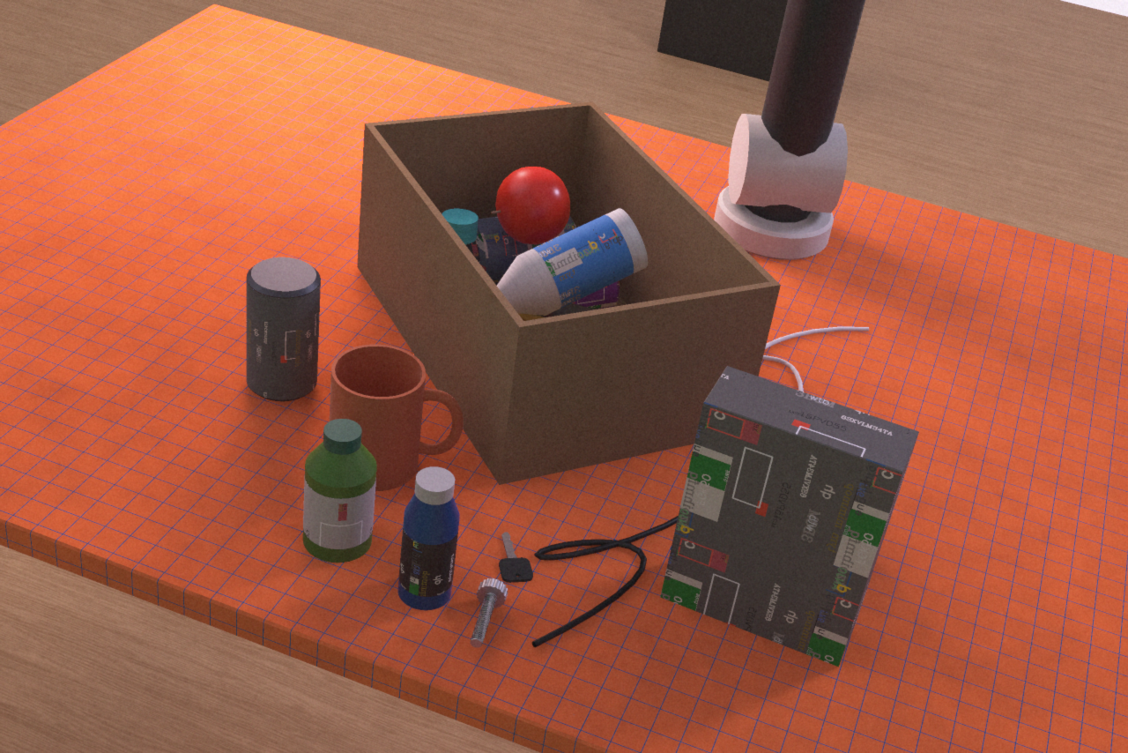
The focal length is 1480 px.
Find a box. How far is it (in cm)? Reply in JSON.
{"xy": [784, 512], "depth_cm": 113.6}
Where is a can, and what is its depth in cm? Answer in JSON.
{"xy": [282, 328], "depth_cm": 133.2}
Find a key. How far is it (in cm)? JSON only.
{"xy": [514, 564], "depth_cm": 123.8}
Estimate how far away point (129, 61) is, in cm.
193.1
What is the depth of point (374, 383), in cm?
132.4
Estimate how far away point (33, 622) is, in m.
2.351
